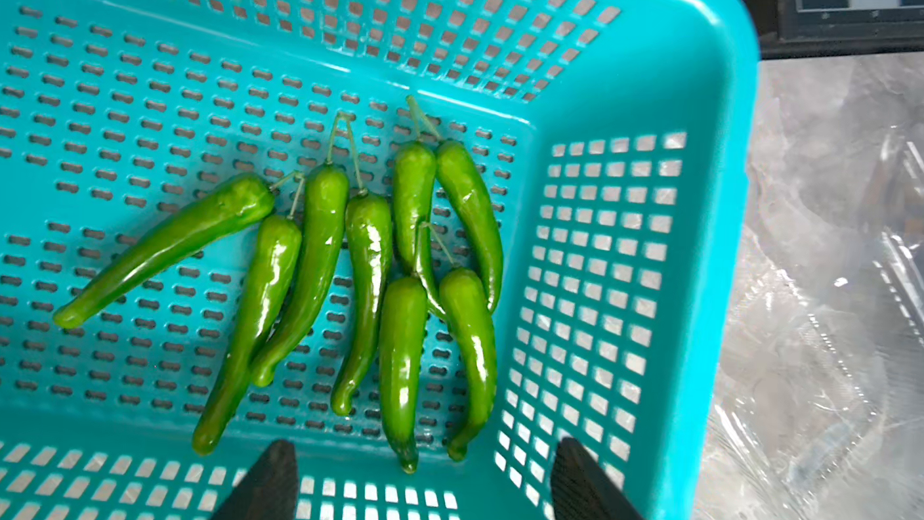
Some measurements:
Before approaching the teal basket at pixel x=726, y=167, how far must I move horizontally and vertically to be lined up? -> Right: 10.7 cm / up: 3.0 cm.
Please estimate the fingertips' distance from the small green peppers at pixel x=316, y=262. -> Around 13.2 cm.
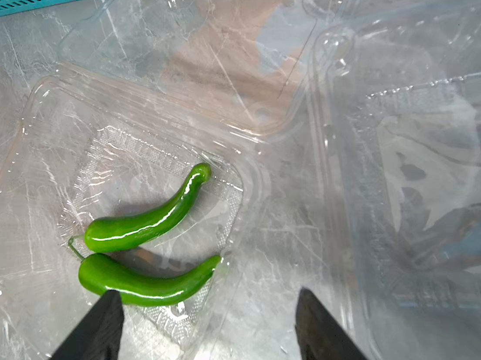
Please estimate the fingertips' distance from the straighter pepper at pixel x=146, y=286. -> Around 10.6 cm.
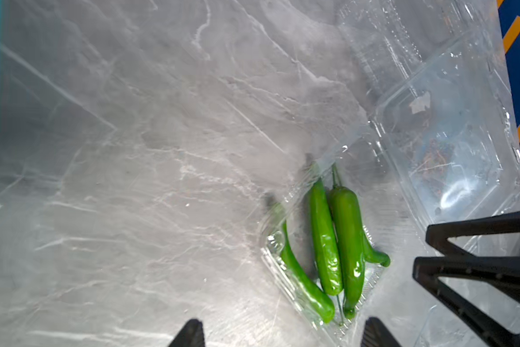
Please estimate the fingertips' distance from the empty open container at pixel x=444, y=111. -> Around 38.8 cm.
